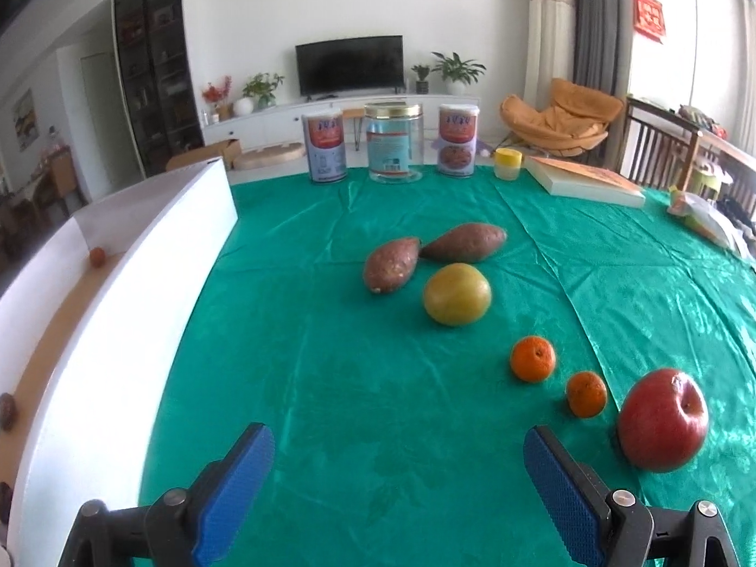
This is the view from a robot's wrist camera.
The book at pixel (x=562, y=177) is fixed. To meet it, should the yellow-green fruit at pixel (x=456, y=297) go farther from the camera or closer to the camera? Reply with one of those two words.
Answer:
farther
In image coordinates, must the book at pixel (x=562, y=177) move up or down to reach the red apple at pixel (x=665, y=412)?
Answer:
down
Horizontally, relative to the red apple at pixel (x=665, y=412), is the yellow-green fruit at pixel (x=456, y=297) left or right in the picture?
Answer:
left
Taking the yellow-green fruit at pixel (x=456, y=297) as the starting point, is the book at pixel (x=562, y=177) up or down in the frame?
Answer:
up
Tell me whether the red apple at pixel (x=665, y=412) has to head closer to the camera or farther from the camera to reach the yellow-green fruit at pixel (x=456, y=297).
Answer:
farther
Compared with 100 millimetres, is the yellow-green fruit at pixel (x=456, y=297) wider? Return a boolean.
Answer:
false
